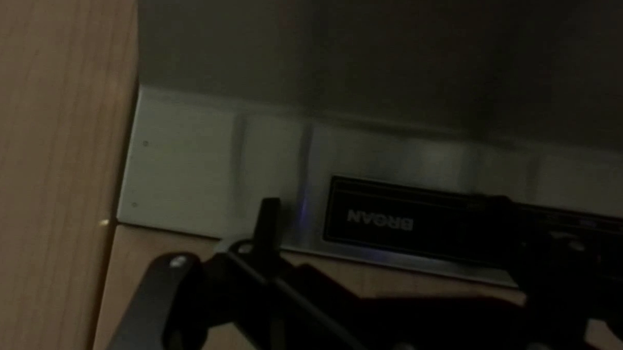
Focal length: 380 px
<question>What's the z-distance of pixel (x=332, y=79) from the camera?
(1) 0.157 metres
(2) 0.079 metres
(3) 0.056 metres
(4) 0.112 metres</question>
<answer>1</answer>
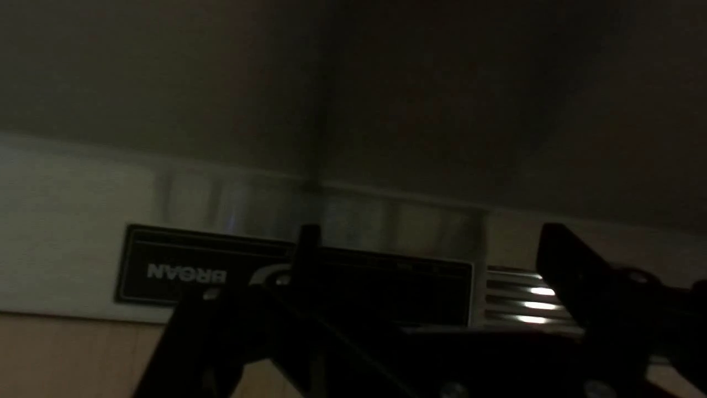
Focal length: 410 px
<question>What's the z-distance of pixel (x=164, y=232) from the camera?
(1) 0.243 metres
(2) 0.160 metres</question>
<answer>2</answer>
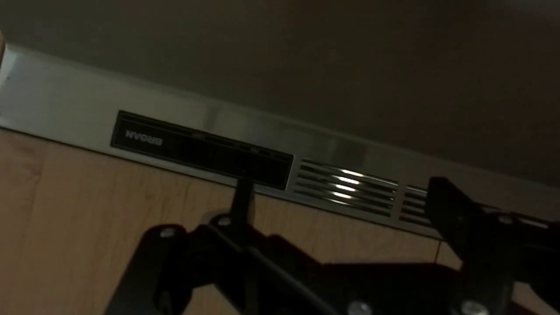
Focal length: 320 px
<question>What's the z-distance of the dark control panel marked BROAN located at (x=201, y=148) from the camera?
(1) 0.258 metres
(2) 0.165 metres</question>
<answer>1</answer>
